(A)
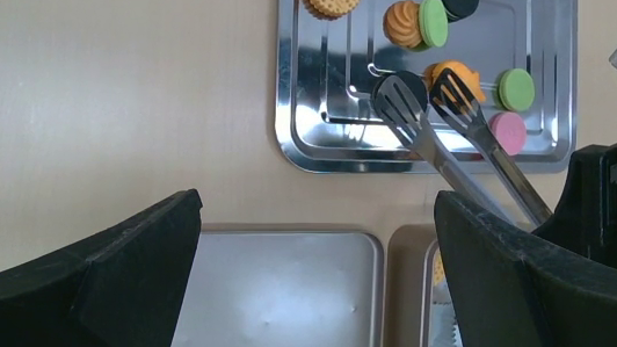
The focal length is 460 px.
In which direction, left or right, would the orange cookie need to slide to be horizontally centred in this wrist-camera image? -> Left.
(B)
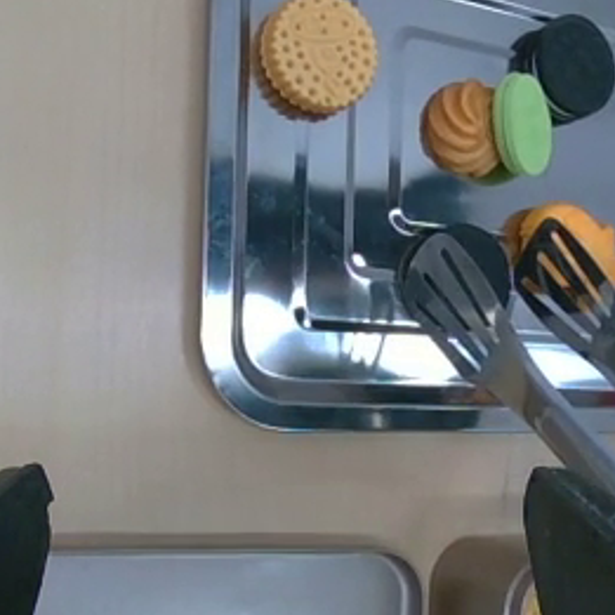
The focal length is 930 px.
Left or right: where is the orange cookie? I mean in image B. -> Right.
